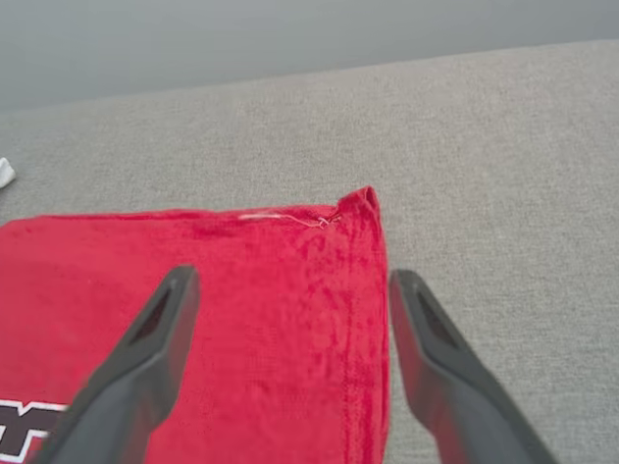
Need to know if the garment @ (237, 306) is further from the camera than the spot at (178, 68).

no

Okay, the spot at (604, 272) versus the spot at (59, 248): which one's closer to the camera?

spot at (604, 272)

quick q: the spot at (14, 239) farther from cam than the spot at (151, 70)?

no

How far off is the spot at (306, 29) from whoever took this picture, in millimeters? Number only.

624

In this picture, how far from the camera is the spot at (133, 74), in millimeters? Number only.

684

